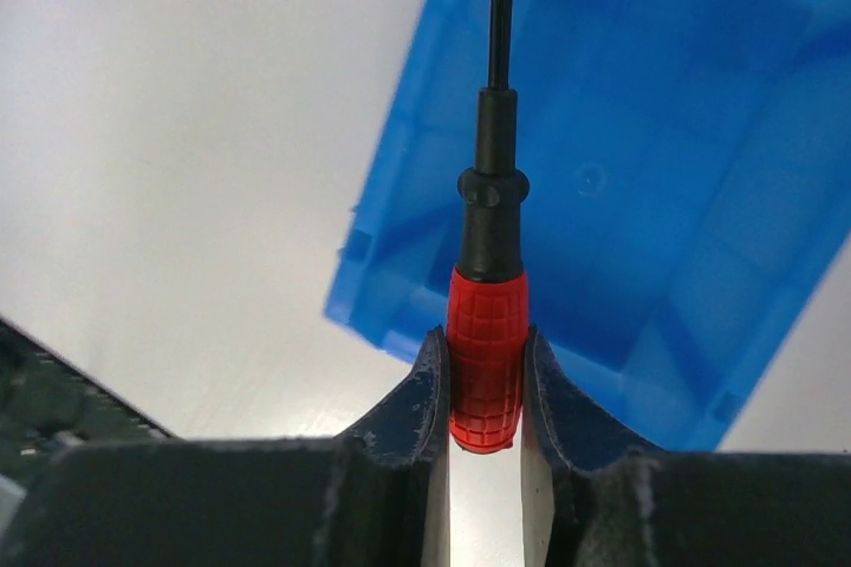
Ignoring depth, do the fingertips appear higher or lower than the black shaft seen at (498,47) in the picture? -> Lower.
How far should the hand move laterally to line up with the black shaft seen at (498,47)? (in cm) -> Right 0.2 cm.
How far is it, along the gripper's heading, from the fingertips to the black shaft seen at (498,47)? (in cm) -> 2.9 cm.
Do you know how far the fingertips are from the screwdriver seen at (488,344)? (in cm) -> 1.9 cm.
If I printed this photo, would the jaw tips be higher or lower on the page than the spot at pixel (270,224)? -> Lower.
